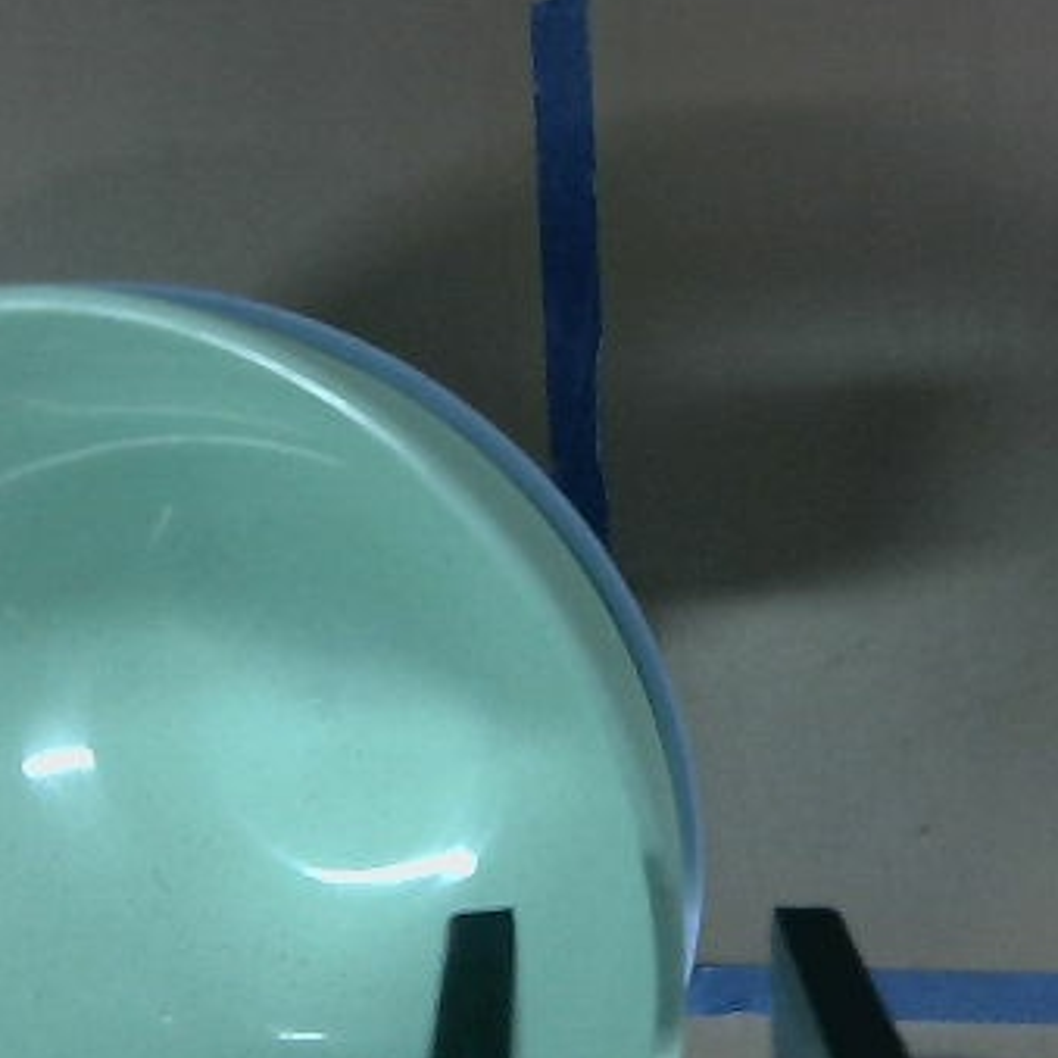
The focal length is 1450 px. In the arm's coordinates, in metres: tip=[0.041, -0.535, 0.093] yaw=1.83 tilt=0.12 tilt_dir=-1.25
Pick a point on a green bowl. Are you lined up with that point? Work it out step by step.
Green bowl: at (101, 660)
Where the gripper would land: (647, 944)
Error right in the picture: about -0.096 m
Error up in the picture: about 0.018 m
Picture right, in the arm's axes = (cos(yaw), sin(yaw)) = (cos(1.83), sin(1.83)) = (-0.256, 0.967)
Picture up, in the arm's axes = (-sin(yaw), cos(yaw)) = (-0.967, -0.256)
Move = error right * picture right + error up * picture up = -0.096 * (-0.256, 0.967) + 0.018 * (-0.967, -0.256) = (0.007, -0.097) m
New position = tip + move = (0.041, -0.535) + (0.007, -0.097) = (0.048, -0.632) m
Distance to move = sqrt(0.007^2 + (-0.097)^2) = 0.097 m
Lined up (within 0.02 m)? 0.097 >= 0.02, so no
